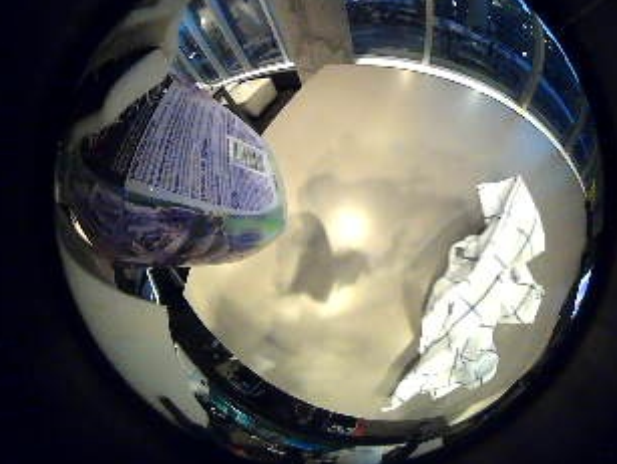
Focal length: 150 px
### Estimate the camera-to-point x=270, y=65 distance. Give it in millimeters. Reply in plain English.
That's 1355 mm.

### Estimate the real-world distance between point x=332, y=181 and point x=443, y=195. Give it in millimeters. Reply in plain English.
About 209 mm.

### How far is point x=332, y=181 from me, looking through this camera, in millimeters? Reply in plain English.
I'd estimate 271 mm.

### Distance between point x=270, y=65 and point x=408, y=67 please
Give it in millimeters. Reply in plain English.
Just about 1999 mm.

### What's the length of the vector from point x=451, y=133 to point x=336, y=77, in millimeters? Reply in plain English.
428 mm or so.

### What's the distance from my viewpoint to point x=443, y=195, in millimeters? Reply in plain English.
Around 197 mm.

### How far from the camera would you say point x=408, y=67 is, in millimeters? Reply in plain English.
Roughly 645 mm from the viewpoint.

